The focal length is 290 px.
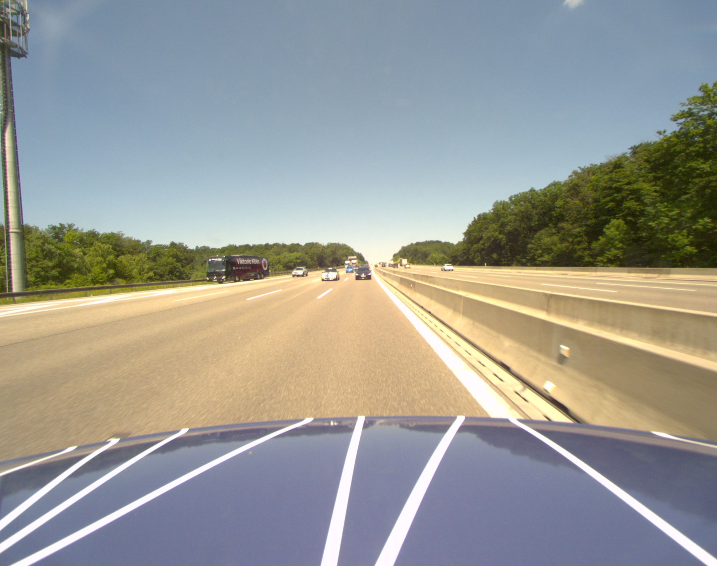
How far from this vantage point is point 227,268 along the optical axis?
36.2 meters

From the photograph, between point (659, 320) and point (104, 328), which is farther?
point (104, 328)

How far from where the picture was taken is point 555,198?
255ft

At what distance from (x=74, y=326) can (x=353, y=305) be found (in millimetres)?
9251

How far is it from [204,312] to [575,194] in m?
77.1

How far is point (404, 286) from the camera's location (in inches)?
635

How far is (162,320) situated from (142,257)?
254 ft

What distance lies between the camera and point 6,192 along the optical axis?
39.4 metres

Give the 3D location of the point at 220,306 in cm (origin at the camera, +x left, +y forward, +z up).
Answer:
(619, 1337, -104)

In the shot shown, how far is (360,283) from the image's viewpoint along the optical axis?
87.7 feet

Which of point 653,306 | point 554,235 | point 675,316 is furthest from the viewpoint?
point 554,235

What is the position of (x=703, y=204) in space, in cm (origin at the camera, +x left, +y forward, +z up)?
(-4648, 3862, 1056)

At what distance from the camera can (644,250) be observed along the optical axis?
49.5 m

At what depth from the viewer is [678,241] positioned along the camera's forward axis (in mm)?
38459

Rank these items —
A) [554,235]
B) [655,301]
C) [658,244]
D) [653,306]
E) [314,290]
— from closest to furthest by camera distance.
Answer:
[653,306] → [655,301] → [314,290] → [658,244] → [554,235]

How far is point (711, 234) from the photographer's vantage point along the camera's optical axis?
38795mm

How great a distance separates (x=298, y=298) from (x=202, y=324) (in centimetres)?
658

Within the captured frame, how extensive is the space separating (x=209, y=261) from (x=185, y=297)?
64.7 feet

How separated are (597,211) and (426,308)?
208ft

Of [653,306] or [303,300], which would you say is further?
[303,300]

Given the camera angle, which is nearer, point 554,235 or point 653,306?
point 653,306

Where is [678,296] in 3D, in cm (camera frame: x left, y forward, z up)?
(-1396, 1270, -57)

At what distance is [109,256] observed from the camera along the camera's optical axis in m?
61.9
